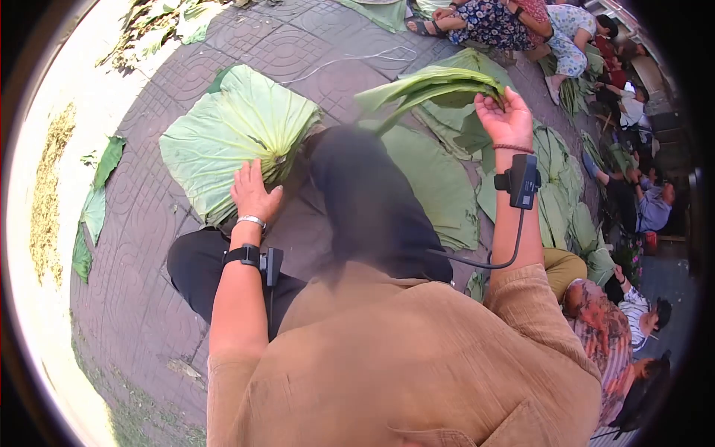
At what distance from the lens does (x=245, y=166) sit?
17.02 inches

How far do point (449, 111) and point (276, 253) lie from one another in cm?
83.8

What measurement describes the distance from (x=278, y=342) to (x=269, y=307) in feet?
0.337

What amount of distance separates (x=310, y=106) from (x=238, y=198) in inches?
11.14

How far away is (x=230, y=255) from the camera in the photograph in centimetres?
33.2

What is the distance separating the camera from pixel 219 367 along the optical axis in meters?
0.202

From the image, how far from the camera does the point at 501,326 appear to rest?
172 millimetres

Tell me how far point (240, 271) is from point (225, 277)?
0.029m

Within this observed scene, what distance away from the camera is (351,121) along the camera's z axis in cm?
77.6

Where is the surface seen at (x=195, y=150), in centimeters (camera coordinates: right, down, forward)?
(-38.9, -18.0, 43.8)

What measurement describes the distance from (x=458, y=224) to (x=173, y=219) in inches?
43.26

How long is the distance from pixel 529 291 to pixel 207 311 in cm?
47.6

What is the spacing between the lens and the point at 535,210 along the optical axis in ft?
0.863

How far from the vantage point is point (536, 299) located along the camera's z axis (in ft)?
0.655

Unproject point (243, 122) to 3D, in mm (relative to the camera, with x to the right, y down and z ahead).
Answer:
(-263, -241, 454)

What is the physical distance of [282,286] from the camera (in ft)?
1.297

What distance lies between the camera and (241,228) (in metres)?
0.356

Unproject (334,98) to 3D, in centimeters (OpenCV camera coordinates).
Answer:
(-7.9, -48.2, 78.1)
